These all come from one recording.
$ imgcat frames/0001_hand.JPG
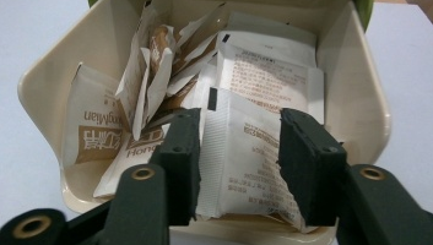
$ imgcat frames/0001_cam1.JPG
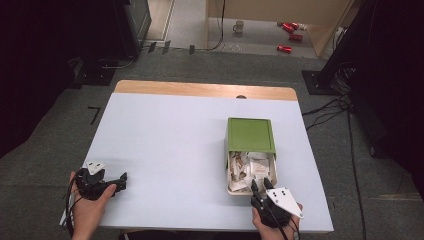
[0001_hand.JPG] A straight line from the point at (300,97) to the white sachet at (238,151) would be six centimetres long.
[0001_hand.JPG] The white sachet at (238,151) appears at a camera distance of twelve centimetres.
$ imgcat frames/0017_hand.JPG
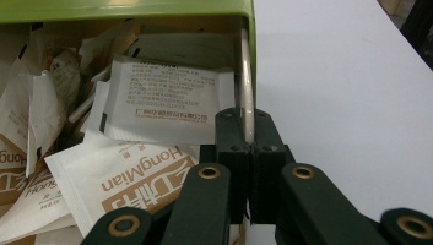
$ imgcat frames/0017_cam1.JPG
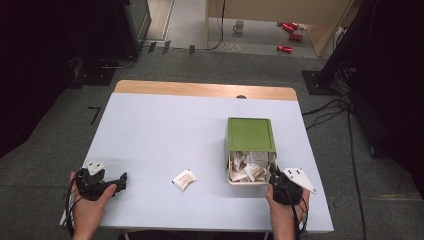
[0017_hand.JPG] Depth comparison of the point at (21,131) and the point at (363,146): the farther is the point at (363,146).
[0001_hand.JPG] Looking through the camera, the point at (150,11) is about sixteen centimetres away.
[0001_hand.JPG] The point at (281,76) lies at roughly sixteen centimetres from the camera.
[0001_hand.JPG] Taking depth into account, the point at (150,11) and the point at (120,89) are six centimetres apart.
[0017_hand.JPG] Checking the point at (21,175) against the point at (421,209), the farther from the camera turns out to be the point at (421,209).
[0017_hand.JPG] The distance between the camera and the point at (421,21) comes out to one hundred twenty-five centimetres.
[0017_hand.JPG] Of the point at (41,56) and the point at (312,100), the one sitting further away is the point at (312,100).
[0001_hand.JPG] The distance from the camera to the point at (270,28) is eighteen centimetres.
